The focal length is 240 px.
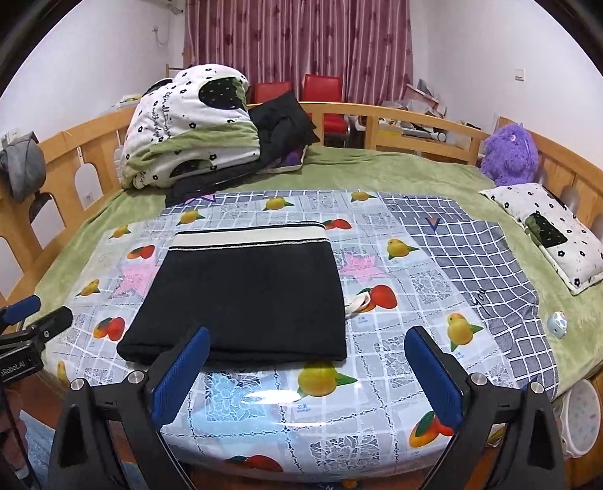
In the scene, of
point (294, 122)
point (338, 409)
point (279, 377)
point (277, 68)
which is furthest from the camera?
point (277, 68)

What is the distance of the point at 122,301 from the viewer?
375 millimetres

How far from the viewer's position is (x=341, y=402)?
9.82 inches

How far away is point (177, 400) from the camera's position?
67 millimetres

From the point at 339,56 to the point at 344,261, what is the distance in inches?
92.55

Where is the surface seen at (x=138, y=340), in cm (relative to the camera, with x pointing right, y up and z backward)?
(-23.4, -13.0, -26.5)

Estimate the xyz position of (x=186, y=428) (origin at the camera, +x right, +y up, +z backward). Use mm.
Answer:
(-150, -230, -213)

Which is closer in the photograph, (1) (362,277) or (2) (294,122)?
(1) (362,277)

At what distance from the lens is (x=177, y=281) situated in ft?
1.231

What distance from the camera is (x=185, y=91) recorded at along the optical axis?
657mm

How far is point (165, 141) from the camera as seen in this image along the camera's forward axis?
2.288 ft

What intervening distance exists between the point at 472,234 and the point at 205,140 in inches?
33.65

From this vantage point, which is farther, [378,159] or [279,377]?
[378,159]

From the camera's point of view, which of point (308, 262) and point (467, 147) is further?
point (467, 147)

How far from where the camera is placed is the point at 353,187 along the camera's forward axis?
30.66 inches

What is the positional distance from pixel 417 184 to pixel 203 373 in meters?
0.908

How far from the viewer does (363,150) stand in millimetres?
1116

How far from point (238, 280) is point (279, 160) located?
62.8cm

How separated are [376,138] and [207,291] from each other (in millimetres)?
1120

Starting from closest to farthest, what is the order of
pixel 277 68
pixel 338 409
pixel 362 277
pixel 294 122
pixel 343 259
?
pixel 338 409 < pixel 362 277 < pixel 343 259 < pixel 294 122 < pixel 277 68

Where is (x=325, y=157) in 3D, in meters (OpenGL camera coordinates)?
(0.104, 0.390, -1.022)

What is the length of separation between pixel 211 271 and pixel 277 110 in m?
0.793

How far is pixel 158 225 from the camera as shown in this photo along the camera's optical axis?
0.605 m
